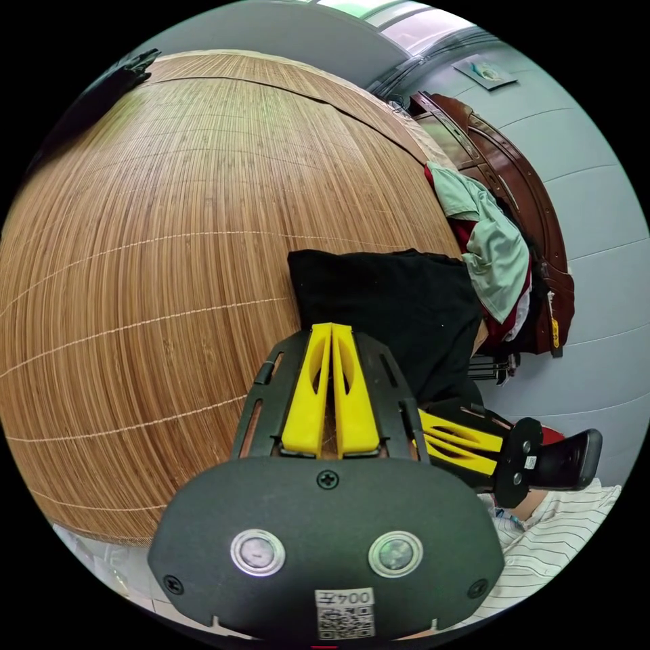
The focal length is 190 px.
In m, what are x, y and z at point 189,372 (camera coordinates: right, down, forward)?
(-0.089, 0.027, 0.105)

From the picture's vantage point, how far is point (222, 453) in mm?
104

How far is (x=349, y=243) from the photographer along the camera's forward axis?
0.679 feet

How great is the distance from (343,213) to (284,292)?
14.0 centimetres

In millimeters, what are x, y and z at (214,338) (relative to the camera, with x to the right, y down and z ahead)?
(-76, 6, 117)

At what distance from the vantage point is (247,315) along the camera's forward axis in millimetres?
133

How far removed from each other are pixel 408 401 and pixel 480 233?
1.889 ft

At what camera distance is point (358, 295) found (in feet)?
0.643

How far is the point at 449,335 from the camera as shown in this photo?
0.261 meters

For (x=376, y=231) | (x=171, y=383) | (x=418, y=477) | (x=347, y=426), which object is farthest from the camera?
(x=376, y=231)

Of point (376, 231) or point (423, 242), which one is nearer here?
point (376, 231)

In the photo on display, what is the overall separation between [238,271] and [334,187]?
0.598 feet

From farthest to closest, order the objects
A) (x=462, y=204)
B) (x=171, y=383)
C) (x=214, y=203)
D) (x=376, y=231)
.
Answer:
1. (x=462, y=204)
2. (x=376, y=231)
3. (x=214, y=203)
4. (x=171, y=383)

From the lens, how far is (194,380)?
0.346 feet

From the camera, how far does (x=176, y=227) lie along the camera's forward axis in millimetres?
108

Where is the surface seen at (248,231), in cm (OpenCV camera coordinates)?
(-6.6, -8.4, 14.2)

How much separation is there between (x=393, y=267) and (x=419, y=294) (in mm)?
54

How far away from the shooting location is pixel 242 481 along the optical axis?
4.3 centimetres

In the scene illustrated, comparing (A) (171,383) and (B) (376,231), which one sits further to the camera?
(B) (376,231)

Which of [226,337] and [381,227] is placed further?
[381,227]

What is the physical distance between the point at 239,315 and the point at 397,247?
0.800 feet

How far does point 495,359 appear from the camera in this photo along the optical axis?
30.03 inches

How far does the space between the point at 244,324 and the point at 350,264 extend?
0.381ft
